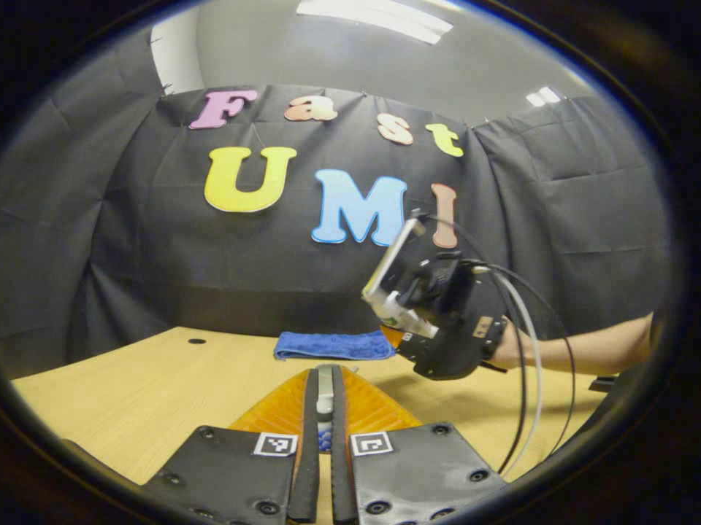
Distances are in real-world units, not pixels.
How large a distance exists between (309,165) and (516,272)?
1.048 metres

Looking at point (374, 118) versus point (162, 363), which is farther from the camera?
point (374, 118)

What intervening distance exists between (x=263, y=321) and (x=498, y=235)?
111.9 centimetres

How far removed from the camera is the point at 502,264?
93.1cm

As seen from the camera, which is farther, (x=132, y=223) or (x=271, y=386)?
(x=132, y=223)

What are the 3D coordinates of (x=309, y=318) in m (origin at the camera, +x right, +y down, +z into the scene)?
(-0.142, 0.222, 0.784)

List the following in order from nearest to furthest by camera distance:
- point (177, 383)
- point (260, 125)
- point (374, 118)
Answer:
point (177, 383)
point (260, 125)
point (374, 118)

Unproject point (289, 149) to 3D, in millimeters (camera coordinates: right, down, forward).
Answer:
(-240, -547, 851)

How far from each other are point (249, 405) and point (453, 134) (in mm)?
1646

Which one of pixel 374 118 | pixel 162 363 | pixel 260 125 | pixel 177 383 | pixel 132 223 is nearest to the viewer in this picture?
pixel 177 383

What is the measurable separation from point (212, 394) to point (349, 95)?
1.572 meters

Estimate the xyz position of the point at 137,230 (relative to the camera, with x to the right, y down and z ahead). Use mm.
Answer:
(-830, -161, 626)

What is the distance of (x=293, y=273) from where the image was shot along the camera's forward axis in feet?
2.553

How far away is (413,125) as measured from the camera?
106.0cm

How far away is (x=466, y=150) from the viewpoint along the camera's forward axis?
1116 mm

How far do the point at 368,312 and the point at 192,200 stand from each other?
2.713 feet

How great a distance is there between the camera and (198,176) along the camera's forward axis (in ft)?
2.395

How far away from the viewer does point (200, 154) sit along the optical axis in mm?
746

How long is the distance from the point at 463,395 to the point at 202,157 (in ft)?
4.039

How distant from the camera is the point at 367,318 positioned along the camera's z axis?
829 mm

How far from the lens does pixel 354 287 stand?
0.823 meters

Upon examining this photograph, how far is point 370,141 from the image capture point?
0.961 m

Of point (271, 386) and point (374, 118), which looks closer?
point (271, 386)
